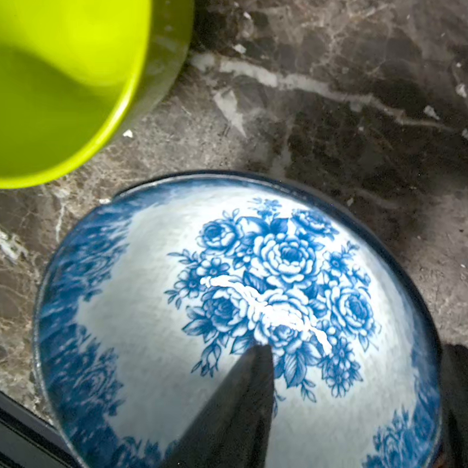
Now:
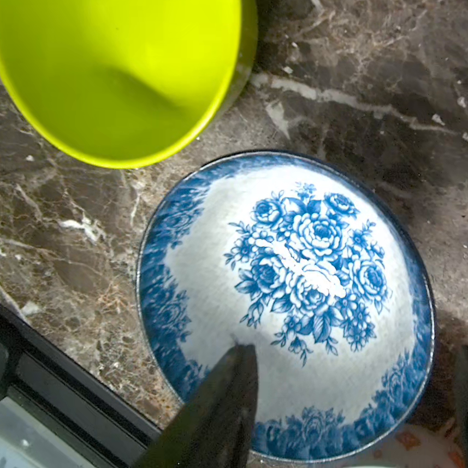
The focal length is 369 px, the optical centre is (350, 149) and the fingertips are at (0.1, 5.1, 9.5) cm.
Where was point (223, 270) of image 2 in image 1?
[166, 311]
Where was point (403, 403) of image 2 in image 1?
out of view
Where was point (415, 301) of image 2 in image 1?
[415, 349]
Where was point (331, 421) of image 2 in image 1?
out of view
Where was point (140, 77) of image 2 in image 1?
[42, 58]
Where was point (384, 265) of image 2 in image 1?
[370, 294]
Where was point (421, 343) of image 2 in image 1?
[425, 406]
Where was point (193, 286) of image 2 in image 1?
[123, 340]
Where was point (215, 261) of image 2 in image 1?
[154, 302]
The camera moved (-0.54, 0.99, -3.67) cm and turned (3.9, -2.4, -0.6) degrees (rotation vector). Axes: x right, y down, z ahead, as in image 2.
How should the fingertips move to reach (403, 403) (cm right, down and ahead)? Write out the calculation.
Match in image 1: out of view, so can't triangulate
Depth ~ 13.7 cm
Right of the camera ~ 2.0 cm
Down from the camera ~ 8.8 cm
From the fingertips = (right, down, depth) - fingertips = (2.0, 8.8, 13.7) - (0.1, 5.1, 9.5) = (1.9, 3.7, 4.2) cm
Is that point where the fingertips would close? no
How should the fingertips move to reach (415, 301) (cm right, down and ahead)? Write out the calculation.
Match in image 1: (415, 349)
Lens distortion: small
Corrected for the turn = (415, 349) rotated by (-3.9, 2.4, 0.6) degrees = (432, 385)
Parallax in y = 385 - 301 = 84 px
Pixels from centre = 385 - 149 = 236 px
Depth = (focal length * move down - pixels from centre * move ahead) / parallax = (369 * 0.99 - 236 * (-3.67)) / 84 = (365.31 - (-866.12)) / 84 = 1231.43 / 84 = 14.7 cm
Right of the camera ~ 2.6 cm
Down from the camera ~ 5.6 cm
From the fingertips = (right, down, depth) - fingertips = (2.6, 5.6, 14.7) - (0.1, 5.1, 9.5) = (2.5, 0.5, 5.2) cm
Is that point where the fingertips would close? no
